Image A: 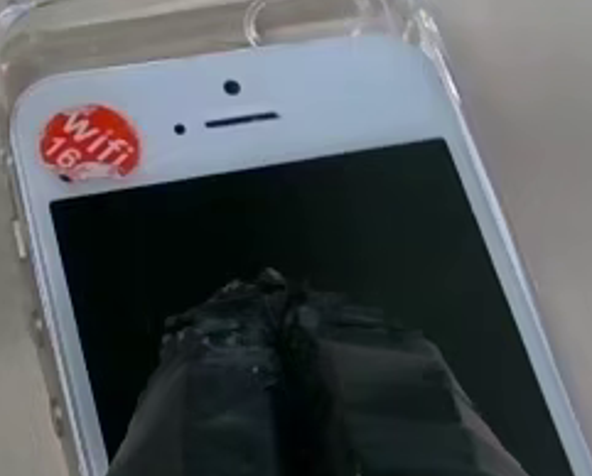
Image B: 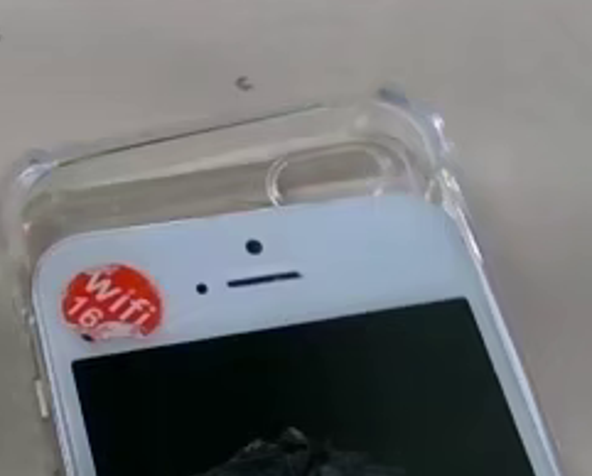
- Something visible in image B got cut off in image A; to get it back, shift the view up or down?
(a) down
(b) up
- (b) up
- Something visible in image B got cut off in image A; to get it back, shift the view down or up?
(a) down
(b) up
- (b) up
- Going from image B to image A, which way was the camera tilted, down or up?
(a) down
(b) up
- (a) down
